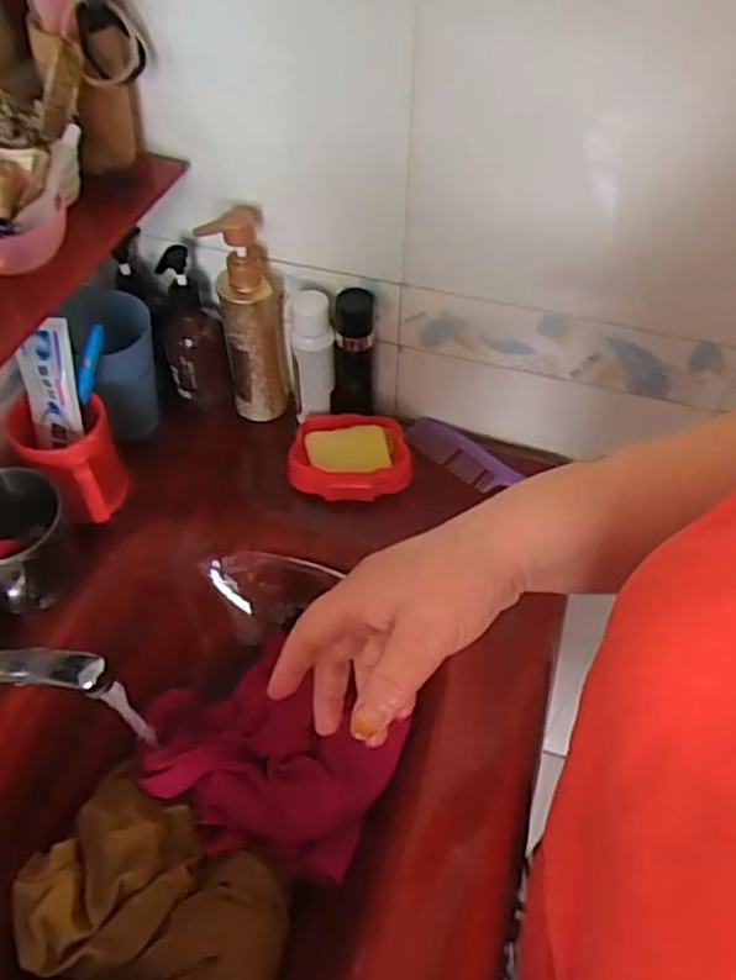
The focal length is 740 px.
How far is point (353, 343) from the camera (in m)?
0.716
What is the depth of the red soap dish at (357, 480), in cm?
74.1
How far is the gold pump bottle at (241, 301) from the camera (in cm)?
72.4
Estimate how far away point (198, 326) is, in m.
0.721
